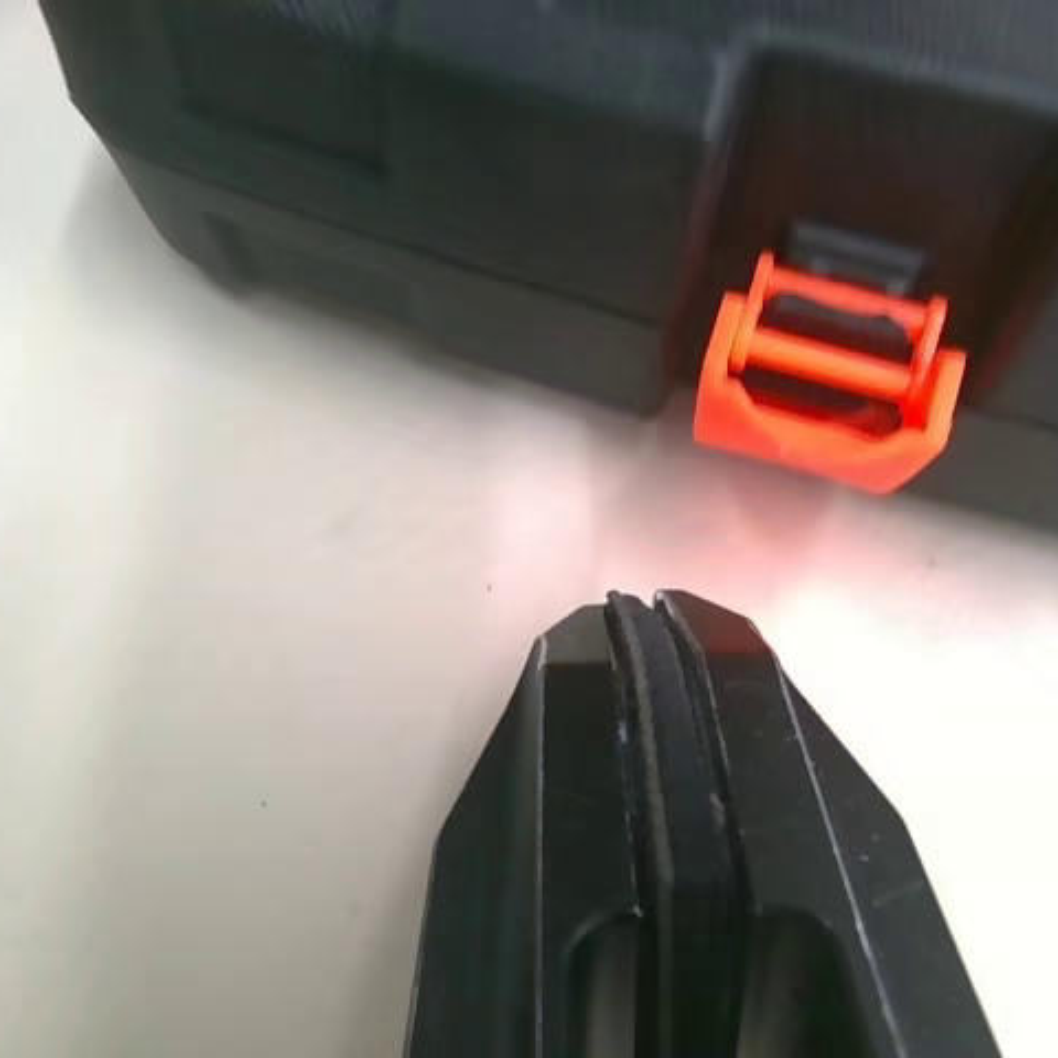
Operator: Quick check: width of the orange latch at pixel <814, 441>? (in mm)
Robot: 26 mm
